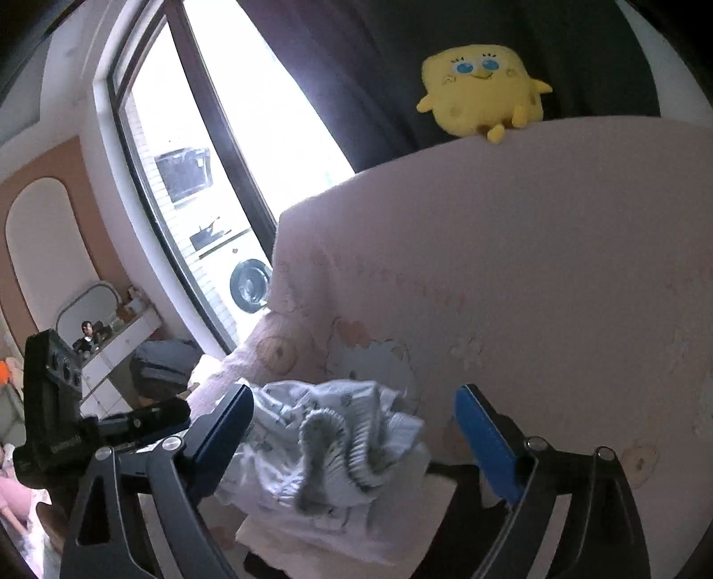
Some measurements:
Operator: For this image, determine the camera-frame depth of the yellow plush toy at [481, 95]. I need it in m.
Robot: 0.245 meters
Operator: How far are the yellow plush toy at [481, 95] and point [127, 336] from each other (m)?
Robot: 1.996 meters
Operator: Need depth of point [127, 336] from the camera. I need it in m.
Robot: 1.313 meters
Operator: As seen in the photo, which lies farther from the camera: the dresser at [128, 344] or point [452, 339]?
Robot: the dresser at [128, 344]
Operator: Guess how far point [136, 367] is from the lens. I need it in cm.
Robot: 95.1 centimeters
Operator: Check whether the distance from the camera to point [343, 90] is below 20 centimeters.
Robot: no
